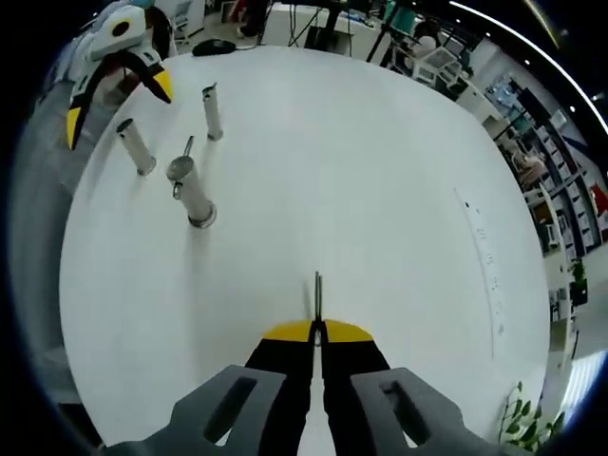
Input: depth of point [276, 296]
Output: 14.8 cm
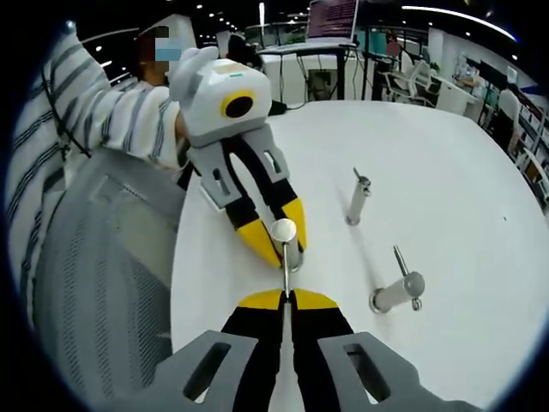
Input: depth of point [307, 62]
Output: 136.1 cm
